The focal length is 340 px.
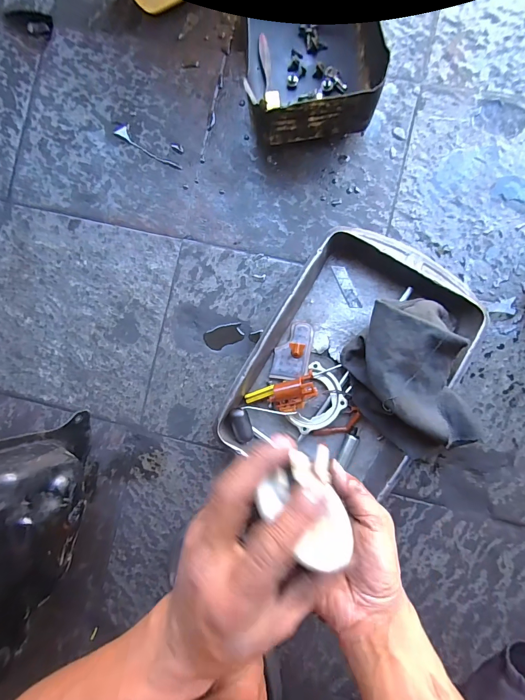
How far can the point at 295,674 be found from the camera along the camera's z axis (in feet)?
1.59

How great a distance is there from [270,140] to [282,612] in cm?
52.7

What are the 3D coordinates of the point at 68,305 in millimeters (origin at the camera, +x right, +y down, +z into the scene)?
(-302, -69, 525)

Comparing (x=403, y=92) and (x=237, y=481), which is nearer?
(x=237, y=481)

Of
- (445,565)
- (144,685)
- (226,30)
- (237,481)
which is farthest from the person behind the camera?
(226,30)

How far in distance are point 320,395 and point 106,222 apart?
422mm

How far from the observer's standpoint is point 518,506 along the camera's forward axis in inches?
18.34

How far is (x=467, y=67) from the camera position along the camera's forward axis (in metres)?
0.49

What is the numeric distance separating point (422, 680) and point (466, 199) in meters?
0.54

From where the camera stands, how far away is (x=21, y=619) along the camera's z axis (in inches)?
14.72

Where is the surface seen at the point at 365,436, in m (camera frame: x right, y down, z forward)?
(0.148, 0.124, 0.485)

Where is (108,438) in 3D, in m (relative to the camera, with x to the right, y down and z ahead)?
(-0.235, 0.135, 0.515)

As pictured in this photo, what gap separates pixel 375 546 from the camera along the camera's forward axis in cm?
26.2

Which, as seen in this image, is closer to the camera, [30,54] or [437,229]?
[437,229]

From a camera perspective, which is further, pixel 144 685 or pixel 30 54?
pixel 30 54

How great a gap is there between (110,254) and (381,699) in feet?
1.92

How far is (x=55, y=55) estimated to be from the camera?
0.54 m

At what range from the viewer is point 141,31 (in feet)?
1.74

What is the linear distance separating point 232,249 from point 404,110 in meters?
0.33

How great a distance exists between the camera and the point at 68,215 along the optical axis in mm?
527

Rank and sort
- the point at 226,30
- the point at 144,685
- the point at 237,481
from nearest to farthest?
the point at 237,481
the point at 144,685
the point at 226,30

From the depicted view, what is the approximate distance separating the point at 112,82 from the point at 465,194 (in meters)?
0.56

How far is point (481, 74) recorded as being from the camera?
1.615 feet
